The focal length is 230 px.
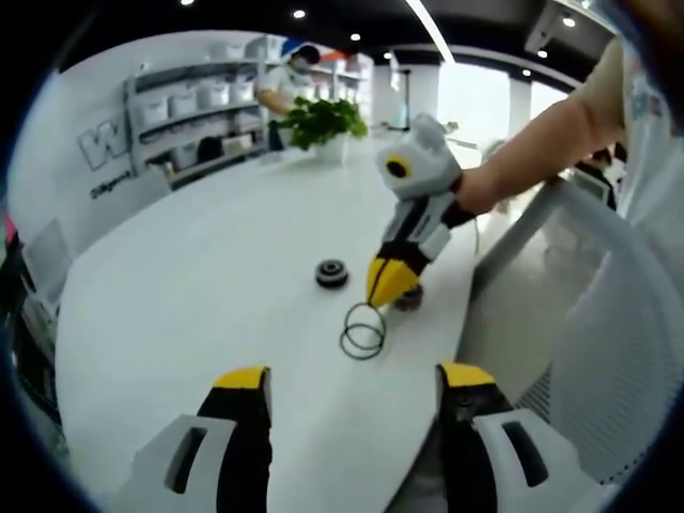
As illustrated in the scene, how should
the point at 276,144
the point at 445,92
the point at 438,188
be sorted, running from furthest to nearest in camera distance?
the point at 445,92 → the point at 276,144 → the point at 438,188

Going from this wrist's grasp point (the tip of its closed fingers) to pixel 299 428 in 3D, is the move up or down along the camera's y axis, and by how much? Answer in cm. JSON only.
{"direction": "down", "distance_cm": 8.0}

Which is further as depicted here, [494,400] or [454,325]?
[454,325]

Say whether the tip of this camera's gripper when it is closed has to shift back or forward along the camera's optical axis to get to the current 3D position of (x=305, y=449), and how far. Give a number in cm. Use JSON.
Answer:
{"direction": "forward", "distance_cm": 1.9}

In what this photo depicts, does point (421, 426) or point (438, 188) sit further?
point (438, 188)

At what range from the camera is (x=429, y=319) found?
24.1 cm

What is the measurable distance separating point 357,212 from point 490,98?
17.459ft

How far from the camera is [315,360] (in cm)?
20.5

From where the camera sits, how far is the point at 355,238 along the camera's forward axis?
0.381 metres

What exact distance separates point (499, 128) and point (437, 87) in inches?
64.89

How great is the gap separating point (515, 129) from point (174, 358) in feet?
18.835

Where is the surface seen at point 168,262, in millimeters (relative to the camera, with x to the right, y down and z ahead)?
(-358, -1, 346)

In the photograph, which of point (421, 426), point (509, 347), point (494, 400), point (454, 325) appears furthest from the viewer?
point (509, 347)

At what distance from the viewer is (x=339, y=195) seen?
558mm

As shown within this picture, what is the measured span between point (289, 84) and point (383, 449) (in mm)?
1741

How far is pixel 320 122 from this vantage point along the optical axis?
74.1cm

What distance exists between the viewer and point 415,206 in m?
0.233

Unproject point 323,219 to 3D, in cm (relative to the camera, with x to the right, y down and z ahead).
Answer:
(-5.1, -8.6, 44.6)

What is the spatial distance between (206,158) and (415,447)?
2.447 m

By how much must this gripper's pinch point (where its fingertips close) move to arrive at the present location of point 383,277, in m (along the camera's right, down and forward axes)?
(0.028, -0.045, 0.088)

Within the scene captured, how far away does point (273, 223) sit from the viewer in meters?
0.442

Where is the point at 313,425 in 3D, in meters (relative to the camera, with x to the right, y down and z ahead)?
(-0.029, 0.136, 0.152)

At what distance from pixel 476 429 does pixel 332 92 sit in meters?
3.862

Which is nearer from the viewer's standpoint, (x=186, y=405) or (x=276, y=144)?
(x=186, y=405)

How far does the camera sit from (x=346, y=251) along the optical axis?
352 mm

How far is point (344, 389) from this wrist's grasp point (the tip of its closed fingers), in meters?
0.086

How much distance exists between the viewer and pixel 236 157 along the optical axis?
7.161ft
